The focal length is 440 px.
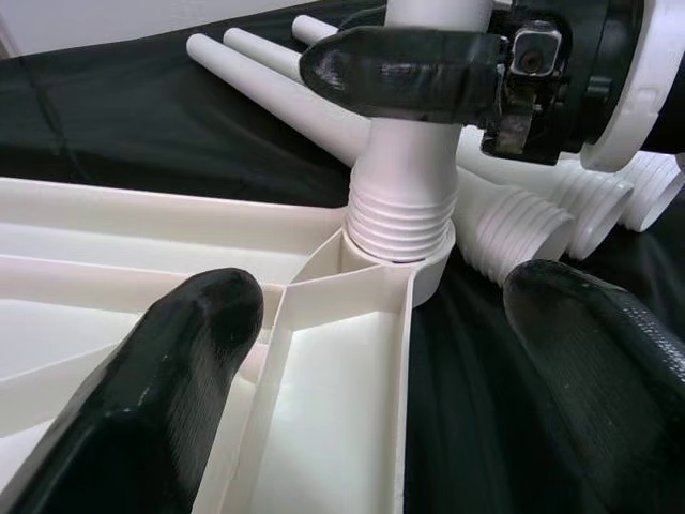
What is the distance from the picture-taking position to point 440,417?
0.200 metres

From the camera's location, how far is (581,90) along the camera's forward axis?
125mm

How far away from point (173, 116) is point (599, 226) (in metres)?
0.332

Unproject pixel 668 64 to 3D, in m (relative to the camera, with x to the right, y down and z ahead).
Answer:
(0.082, -0.049, 0.111)

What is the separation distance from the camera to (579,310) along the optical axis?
0.248ft

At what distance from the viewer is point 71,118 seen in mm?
367

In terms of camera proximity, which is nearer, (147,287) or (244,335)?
(244,335)

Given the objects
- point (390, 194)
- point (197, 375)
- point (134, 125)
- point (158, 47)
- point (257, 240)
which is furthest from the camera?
point (158, 47)

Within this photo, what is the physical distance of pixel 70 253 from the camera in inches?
9.87

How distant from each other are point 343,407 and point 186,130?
270mm

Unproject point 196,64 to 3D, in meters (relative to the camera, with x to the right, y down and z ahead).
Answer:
(-0.154, -0.195, 0.441)

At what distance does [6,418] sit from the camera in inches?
6.44

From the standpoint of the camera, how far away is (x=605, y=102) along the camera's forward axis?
0.124 metres

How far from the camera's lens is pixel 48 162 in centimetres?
32.8

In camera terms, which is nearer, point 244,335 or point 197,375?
point 197,375

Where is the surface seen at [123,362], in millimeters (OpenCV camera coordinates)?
(-32, 15, 62)

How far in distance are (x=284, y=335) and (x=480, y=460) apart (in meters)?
0.102

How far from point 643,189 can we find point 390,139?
0.160 metres

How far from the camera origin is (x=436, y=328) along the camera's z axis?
0.230 meters

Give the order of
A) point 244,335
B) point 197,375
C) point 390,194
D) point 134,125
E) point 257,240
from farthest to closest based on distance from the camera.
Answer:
1. point 134,125
2. point 257,240
3. point 390,194
4. point 244,335
5. point 197,375

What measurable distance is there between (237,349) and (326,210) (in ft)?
0.499

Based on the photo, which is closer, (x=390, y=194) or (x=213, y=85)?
(x=390, y=194)

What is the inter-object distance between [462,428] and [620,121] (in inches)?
5.50
